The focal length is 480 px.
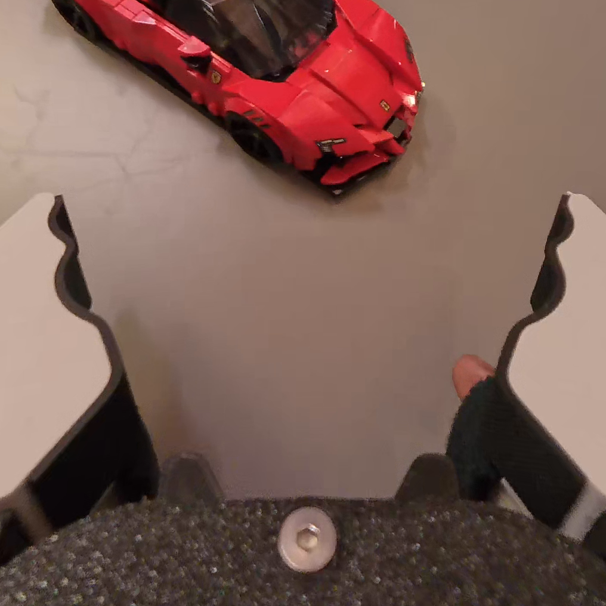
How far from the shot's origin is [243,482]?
0.156 metres

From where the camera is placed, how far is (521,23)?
0.198m

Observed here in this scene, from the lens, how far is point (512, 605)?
5.2cm

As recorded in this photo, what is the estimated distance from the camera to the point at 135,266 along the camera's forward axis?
165 millimetres

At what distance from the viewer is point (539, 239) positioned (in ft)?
0.585

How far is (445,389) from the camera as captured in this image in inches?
6.52

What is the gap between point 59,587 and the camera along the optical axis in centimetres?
5.3

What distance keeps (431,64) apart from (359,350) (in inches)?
4.94

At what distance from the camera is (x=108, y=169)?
6.73 inches

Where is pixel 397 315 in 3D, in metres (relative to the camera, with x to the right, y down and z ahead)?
(0.033, 0.003, 0.169)

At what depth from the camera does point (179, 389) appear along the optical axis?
0.160m

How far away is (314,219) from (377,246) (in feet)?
0.081

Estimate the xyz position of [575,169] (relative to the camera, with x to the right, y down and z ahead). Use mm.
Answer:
(111, -55, 185)

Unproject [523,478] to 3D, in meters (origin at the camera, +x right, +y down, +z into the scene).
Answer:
(0.031, 0.024, 0.074)
